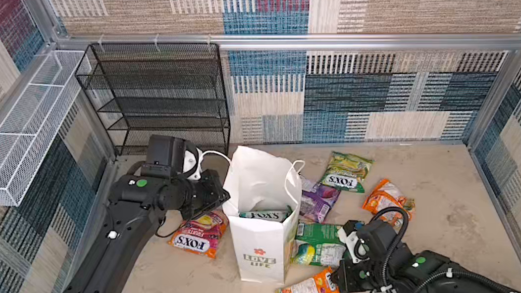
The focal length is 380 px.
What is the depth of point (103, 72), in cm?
100.9
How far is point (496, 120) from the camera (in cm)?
115.7
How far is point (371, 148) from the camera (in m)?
1.254
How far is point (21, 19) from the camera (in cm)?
84.8
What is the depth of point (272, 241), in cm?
77.9
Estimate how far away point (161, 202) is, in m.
0.563
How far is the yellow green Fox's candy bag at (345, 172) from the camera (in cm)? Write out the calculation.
Edge pixels: (325, 167), (365, 177)
Real span: about 12.1 cm
Span in pixels = sqrt((365 - 325)^2 + (177 - 167)^2) = 41 px
Distance = focal length * real span / span in pixels = 380 * 12.1 / 41 = 112.1 cm
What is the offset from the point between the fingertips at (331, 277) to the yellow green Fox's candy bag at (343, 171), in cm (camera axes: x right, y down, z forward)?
7.5, -24.9, 26.9
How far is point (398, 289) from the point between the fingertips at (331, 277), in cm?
23.3
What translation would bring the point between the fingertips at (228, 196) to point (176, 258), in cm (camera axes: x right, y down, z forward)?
-15.8, 16.6, 16.6
